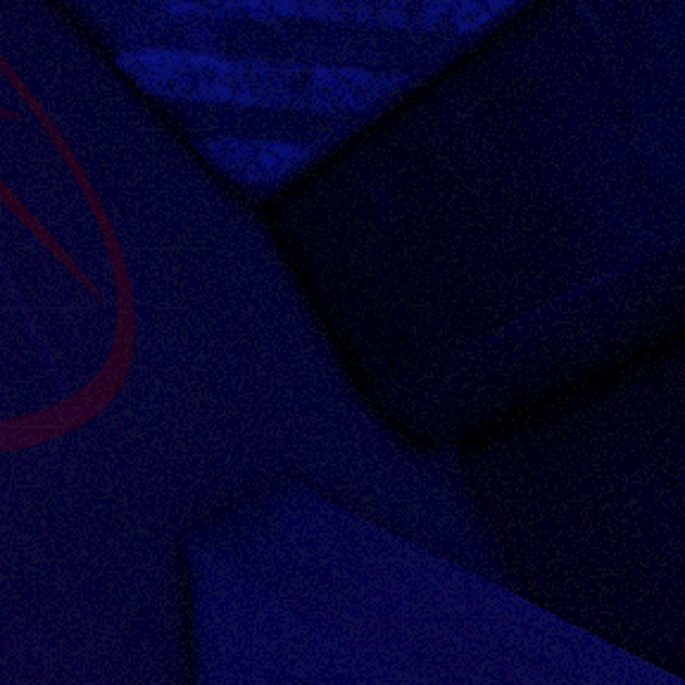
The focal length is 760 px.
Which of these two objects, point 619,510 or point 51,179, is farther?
point 619,510

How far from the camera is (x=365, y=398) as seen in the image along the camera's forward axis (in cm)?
318

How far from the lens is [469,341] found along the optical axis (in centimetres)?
304

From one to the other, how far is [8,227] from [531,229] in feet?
6.29

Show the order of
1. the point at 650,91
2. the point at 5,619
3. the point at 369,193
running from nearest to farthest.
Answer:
the point at 5,619 < the point at 650,91 < the point at 369,193

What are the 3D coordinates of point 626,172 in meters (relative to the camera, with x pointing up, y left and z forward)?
(0.56, -0.92, 2.86)

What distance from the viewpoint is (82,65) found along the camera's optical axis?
2469 millimetres

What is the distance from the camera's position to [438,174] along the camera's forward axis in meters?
3.05

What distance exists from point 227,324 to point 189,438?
2.01ft

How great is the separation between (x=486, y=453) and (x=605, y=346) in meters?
0.66

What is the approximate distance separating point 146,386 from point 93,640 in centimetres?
71

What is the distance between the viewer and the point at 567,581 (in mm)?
3368

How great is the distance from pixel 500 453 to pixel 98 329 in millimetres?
2130

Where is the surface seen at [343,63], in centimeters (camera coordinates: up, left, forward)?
(98, 2, 285)

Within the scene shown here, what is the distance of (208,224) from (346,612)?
60.2 inches

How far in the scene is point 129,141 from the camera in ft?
8.16

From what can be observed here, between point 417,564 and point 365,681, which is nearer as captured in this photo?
point 365,681

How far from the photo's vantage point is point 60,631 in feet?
3.99

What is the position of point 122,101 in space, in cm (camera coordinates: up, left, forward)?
(82, 77, 260)

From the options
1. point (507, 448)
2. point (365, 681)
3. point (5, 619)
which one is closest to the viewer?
point (5, 619)

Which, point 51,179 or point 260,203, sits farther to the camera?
point 260,203

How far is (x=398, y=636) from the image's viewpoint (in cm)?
165

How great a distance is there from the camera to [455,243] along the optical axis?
304cm
